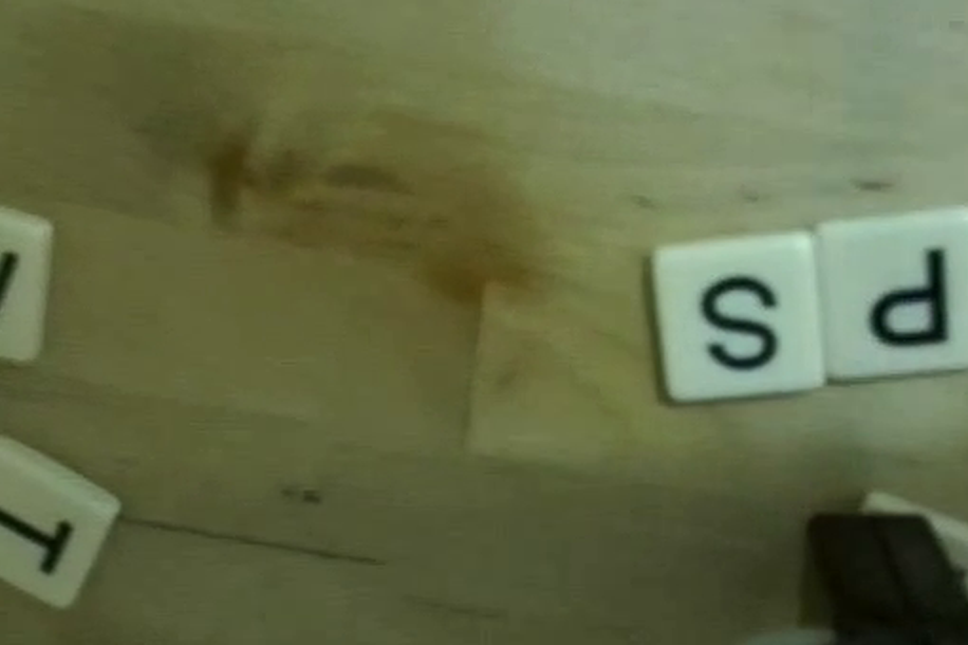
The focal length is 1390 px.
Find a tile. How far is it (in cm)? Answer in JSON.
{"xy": [729, 285], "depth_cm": 16.2}
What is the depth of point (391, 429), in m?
0.178
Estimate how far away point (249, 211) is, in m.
0.169
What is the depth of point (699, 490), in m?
0.176
